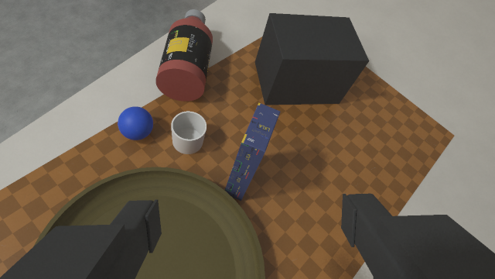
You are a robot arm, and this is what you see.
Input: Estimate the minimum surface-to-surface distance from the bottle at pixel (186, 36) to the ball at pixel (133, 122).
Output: 4.0 centimeters.
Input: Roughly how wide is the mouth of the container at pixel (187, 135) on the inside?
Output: 3.7 centimeters.
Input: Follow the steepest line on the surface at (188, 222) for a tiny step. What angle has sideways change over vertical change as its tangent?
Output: 90 deg.
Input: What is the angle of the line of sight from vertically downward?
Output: 33 deg.
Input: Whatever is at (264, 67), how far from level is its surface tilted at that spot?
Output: 90 deg.
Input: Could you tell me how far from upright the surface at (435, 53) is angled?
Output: 90 deg.
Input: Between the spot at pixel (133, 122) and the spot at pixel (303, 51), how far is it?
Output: 21.9 centimeters.
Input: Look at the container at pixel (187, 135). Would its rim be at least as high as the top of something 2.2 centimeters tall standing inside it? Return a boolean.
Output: True
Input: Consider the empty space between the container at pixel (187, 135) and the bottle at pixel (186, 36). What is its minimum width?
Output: 4.0 centimeters.
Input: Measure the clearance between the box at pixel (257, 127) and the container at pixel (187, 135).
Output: 4.7 centimeters.
